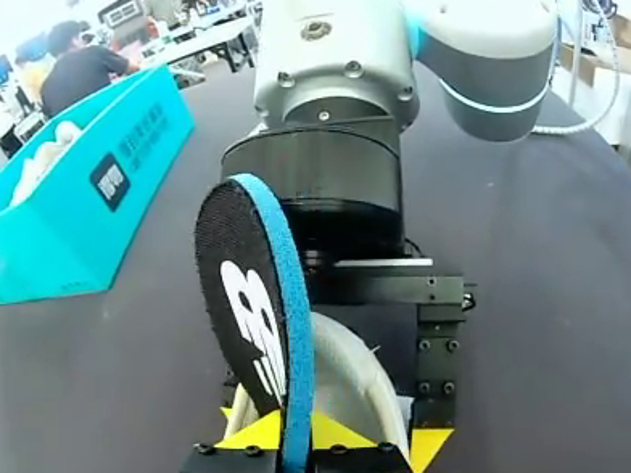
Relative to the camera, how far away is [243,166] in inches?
4.28

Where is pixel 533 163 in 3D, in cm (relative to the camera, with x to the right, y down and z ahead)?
(24.8, -9.2, 32.7)

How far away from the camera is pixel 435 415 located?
0.433 ft

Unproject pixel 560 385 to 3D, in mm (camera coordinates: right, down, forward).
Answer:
(167, 92, 168)

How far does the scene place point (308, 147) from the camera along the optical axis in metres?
0.102

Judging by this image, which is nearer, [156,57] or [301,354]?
[301,354]

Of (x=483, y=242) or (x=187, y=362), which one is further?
(x=483, y=242)

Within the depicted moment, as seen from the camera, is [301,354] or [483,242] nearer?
[301,354]

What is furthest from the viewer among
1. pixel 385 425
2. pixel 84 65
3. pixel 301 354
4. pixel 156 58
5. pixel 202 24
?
pixel 202 24

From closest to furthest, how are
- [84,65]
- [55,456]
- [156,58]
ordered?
1. [55,456]
2. [84,65]
3. [156,58]

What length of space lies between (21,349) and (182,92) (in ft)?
2.322

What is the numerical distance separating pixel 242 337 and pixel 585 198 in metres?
0.361

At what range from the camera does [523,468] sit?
0.139 m

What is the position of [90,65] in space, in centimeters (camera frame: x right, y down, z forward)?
(-107.9, -90.0, 126.3)

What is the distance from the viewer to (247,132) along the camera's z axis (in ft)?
1.621

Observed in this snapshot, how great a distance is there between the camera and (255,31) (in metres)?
1.976

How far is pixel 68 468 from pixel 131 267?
22.2 centimetres

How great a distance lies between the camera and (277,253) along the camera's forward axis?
0.280ft

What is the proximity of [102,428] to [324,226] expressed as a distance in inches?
10.07

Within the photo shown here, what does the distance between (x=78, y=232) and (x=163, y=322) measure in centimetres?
13.3

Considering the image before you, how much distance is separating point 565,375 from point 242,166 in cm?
23.4

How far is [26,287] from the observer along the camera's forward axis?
1.030 ft

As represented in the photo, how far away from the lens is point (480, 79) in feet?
0.647
